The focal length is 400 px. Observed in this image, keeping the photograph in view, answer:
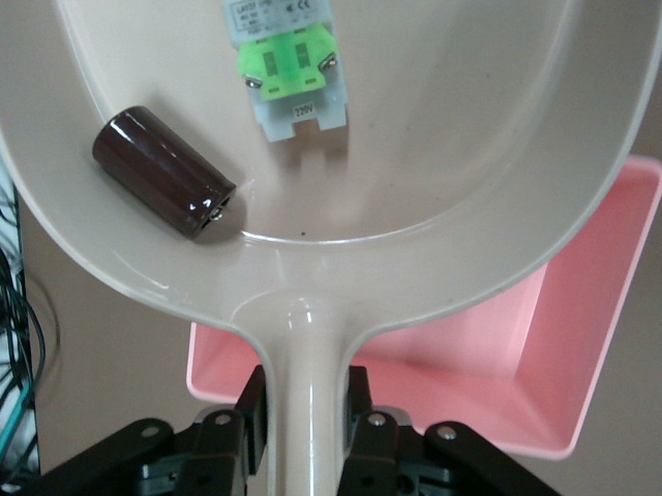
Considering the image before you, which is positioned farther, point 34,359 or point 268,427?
point 34,359

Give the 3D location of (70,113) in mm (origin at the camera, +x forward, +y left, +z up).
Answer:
(155, 103, 54)

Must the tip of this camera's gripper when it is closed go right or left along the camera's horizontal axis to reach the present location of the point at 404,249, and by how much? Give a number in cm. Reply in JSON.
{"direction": "right", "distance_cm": 4.0}

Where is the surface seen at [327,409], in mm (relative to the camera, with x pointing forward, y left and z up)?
(128, 2, -51)

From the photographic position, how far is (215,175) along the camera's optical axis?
0.550 ft

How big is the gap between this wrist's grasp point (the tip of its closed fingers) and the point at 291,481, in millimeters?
44

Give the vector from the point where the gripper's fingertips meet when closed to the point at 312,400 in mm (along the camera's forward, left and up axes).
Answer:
(-35, -3, 14)

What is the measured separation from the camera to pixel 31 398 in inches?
17.78

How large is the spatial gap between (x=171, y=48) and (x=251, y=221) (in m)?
0.077

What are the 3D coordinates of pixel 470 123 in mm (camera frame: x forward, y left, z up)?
(164, -56, 53)

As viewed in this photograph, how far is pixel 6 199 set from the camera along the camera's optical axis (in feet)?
1.321

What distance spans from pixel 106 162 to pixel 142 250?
40 mm

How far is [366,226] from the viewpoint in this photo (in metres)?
0.177

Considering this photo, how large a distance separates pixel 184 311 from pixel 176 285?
14mm

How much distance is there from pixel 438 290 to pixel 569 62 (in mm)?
98

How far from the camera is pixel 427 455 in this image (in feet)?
0.354

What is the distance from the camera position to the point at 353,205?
0.175 meters

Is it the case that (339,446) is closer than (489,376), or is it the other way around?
(339,446)

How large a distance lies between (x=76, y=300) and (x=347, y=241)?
15.04 inches

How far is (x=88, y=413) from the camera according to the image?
0.452 metres

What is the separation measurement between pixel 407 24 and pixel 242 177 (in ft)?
0.297

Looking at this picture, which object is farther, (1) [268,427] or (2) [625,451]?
(2) [625,451]

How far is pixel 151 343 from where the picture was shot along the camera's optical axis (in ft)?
1.419

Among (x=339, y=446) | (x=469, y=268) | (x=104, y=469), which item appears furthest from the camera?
(x=469, y=268)

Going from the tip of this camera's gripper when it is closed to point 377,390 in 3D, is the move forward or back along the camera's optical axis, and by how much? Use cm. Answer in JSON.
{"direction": "forward", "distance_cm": 22.0}

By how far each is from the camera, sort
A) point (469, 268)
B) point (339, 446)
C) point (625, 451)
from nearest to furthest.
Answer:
point (339, 446) < point (469, 268) < point (625, 451)

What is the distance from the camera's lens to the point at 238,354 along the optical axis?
0.405 meters
